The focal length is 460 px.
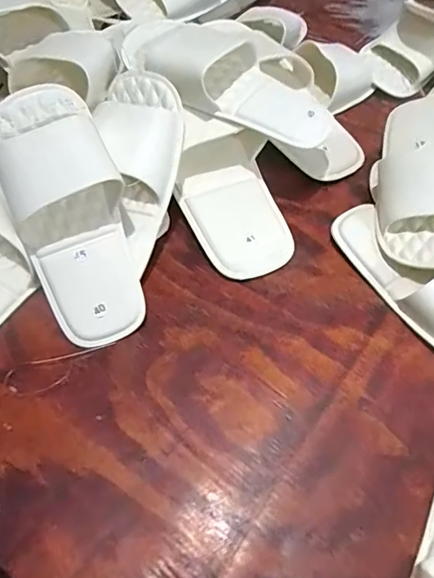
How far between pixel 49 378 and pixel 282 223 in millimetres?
273

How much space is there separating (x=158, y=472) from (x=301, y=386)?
0.135 metres

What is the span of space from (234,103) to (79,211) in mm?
189

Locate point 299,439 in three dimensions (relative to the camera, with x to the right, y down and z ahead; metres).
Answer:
(0.067, 0.121, 0.376)

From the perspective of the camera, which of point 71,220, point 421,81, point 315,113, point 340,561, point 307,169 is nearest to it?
point 340,561

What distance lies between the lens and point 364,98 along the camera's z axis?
0.609 m

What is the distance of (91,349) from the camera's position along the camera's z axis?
1.390 ft

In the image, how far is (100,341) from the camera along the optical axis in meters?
0.423

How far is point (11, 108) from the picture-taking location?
1.327 ft

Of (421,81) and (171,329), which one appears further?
(421,81)

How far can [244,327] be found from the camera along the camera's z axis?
43.2 cm

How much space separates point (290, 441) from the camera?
375 millimetres

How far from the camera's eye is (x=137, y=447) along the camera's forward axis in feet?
1.235

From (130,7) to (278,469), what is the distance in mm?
692

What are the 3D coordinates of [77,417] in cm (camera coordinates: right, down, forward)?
(-11.5, 10.6, 39.0)

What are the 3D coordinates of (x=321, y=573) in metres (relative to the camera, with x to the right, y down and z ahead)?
(0.072, 0.198, 0.328)

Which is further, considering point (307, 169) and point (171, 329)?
point (307, 169)

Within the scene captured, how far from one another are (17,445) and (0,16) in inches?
18.24

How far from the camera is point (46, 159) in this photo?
1.368ft

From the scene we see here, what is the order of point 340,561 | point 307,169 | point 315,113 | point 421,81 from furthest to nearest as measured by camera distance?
point 421,81
point 307,169
point 315,113
point 340,561

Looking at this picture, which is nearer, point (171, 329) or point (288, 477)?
point (288, 477)

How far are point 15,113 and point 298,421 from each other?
0.360 meters

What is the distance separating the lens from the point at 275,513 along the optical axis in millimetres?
349
